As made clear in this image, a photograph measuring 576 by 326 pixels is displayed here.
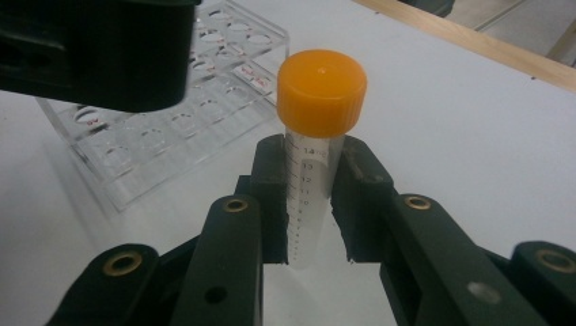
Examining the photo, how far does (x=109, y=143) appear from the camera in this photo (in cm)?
19.2

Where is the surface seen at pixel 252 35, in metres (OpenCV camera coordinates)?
(-0.025, -0.089, 0.207)

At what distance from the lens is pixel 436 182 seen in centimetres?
22.0

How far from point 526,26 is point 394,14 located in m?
2.05

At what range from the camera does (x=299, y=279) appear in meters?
0.17

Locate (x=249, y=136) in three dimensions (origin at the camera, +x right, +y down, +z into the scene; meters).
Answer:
(-0.032, -0.022, 0.245)

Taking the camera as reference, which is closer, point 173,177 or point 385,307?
point 385,307

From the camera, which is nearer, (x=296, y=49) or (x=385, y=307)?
(x=385, y=307)

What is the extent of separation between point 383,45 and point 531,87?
155 millimetres

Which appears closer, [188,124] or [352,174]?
[352,174]

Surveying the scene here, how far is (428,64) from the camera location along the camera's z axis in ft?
1.04

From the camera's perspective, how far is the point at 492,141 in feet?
0.81

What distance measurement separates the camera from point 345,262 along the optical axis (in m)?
0.18

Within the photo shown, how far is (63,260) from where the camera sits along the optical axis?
176 mm

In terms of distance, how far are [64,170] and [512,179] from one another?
33.6 centimetres

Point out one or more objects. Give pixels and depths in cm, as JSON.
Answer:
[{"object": "orange-capped tube", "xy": [313, 163], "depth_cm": 7.7}]

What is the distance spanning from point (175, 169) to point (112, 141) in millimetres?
45

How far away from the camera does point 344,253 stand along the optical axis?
184 mm
